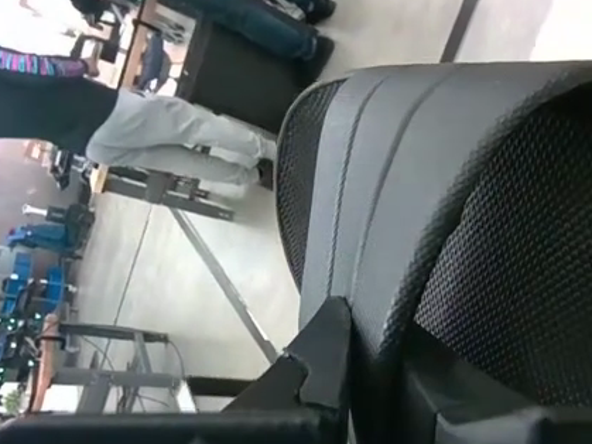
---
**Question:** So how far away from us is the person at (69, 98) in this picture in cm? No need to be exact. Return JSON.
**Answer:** {"answer_cm": 185}

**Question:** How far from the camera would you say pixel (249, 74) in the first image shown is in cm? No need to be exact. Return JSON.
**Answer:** {"answer_cm": 240}

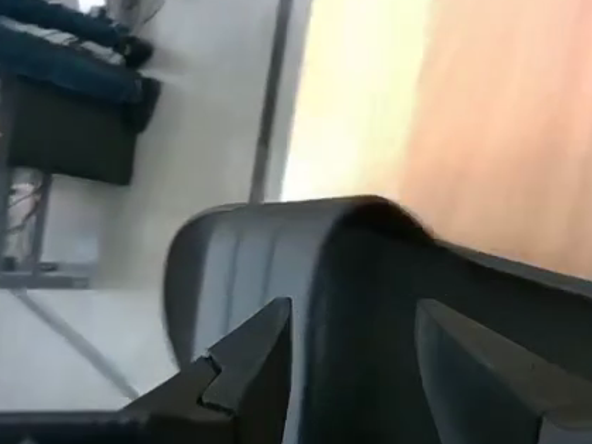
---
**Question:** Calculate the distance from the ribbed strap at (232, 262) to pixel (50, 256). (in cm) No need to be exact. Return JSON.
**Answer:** {"answer_cm": 338}

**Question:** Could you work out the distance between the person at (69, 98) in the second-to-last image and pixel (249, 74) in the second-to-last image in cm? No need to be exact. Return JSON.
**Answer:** {"answer_cm": 89}

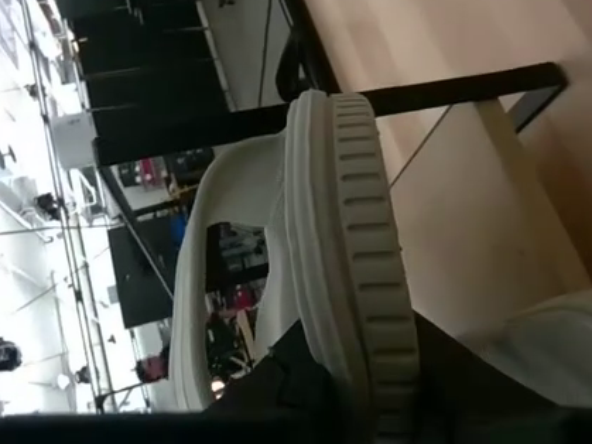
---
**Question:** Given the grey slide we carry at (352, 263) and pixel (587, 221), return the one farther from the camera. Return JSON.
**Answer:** {"answer": "pixel (587, 221)"}

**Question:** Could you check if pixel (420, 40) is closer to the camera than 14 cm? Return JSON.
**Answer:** {"answer": false}

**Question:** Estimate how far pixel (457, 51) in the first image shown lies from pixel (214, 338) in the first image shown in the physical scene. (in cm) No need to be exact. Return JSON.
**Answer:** {"answer_cm": 203}

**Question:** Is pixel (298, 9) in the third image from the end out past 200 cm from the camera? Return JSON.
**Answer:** {"answer": true}

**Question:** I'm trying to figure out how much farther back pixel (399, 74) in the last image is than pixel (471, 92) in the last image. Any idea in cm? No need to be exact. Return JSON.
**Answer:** {"answer_cm": 13}

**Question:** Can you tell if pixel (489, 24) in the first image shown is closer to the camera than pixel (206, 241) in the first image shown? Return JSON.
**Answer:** {"answer": true}

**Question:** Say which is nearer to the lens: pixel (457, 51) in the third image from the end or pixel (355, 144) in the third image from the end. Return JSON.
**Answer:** {"answer": "pixel (355, 144) in the third image from the end"}

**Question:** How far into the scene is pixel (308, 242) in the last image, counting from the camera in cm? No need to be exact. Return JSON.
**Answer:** {"answer_cm": 8}

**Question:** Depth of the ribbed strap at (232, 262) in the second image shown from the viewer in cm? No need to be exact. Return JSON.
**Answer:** {"answer_cm": 16}

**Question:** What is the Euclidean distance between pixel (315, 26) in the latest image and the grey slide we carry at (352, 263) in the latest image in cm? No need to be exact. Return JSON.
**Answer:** {"answer_cm": 41}

